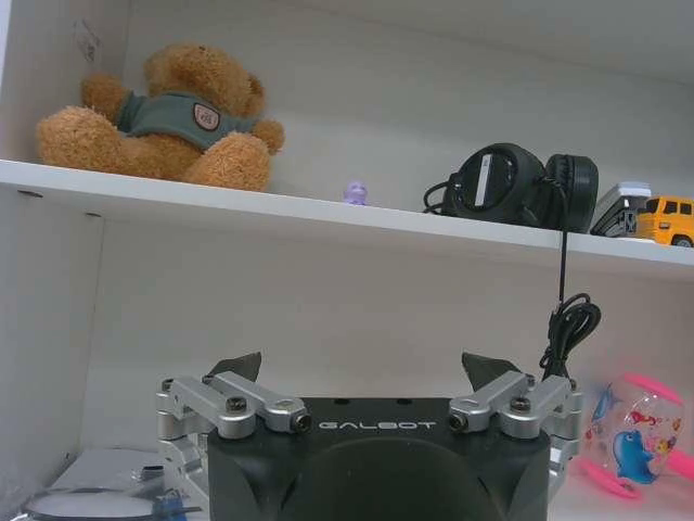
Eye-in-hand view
- Which is at less depth: the spot at x=99, y=86 or the spot at x=174, y=295?
- the spot at x=99, y=86
- farther from camera: the spot at x=100, y=440 than the spot at x=66, y=214? Reply YES or NO.
- YES
- Does the camera see the spot at x=185, y=119 at a greater distance than the spot at x=253, y=254? Reply YES or NO.
- NO
- Checking: how far is the spot at x=110, y=65 from my camera right now? Measure in centimetres.
- 52.8 centimeters
